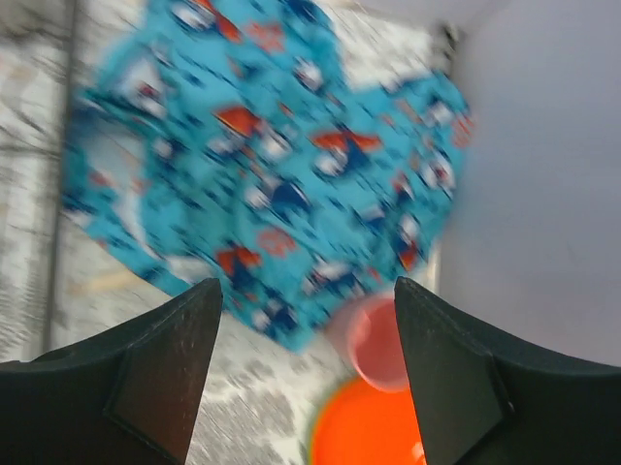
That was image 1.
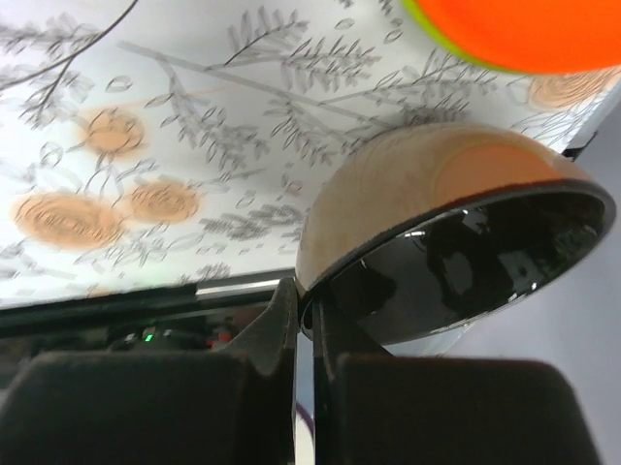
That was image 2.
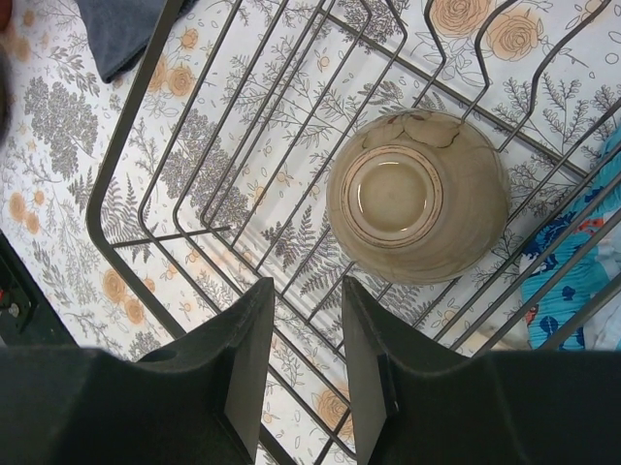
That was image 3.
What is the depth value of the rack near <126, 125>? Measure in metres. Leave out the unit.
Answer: 0.24
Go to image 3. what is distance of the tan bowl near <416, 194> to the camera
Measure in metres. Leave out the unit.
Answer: 0.19
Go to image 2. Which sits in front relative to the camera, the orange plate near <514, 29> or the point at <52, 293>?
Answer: orange plate near <514, 29>
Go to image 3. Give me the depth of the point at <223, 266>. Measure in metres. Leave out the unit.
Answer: 0.36
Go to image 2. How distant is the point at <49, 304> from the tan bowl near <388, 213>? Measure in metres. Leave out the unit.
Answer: 0.21
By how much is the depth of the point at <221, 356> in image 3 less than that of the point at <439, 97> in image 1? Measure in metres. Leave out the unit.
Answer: 0.38
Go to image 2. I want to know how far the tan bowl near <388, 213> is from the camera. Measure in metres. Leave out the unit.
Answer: 0.10
